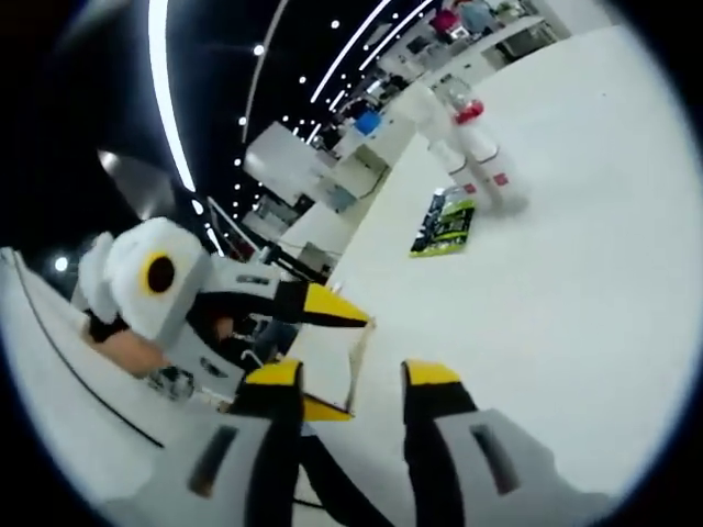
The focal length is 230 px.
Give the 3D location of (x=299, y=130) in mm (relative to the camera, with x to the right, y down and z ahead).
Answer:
(-1257, -3052, 4657)

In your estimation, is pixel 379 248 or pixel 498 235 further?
pixel 379 248

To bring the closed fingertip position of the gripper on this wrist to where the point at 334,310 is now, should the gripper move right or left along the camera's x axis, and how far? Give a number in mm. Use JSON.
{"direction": "left", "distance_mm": 23}

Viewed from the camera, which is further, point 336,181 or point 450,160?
point 336,181

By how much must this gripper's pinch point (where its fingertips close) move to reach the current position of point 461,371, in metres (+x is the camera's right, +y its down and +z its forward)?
(0.089, 0.047, 0.049)

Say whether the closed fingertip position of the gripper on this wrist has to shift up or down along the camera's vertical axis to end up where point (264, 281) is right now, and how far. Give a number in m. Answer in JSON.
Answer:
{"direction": "up", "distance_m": 0.041}

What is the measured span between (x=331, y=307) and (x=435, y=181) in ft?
1.346

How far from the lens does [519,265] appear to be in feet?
0.615

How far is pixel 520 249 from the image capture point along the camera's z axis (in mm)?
195

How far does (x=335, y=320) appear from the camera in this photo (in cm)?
14.3

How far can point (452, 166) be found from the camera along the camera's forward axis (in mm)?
234

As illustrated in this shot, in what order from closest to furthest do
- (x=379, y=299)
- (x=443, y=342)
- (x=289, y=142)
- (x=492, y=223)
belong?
(x=443, y=342) → (x=492, y=223) → (x=379, y=299) → (x=289, y=142)

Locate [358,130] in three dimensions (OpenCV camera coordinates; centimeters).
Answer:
(7.4, -178.6, 278.9)

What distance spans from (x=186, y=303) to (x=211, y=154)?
171.26 inches

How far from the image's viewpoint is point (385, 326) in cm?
31.3

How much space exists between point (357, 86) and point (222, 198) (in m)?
4.151

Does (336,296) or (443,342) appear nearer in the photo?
(336,296)

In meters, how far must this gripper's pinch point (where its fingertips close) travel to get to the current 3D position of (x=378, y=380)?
0.159

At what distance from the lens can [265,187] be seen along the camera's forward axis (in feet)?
15.045

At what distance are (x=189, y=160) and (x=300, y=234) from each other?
8.707 feet

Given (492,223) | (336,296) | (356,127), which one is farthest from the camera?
(356,127)

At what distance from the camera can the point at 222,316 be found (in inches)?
6.38

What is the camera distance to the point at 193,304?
132 millimetres

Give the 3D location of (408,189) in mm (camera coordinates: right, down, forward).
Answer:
(137, -178, 544)

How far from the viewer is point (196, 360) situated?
0.112 metres

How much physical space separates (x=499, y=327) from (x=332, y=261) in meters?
2.108

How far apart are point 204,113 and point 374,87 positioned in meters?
3.812
